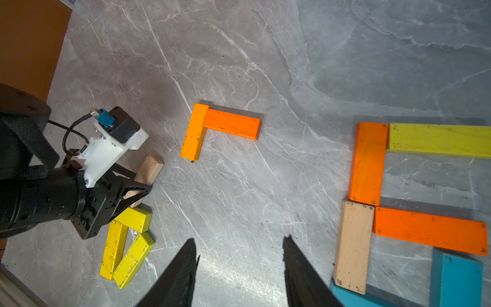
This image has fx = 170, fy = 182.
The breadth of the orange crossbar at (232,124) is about 2.9 cm.
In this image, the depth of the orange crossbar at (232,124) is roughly 26.7 cm.
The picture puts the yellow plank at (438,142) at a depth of 18.6 cm.
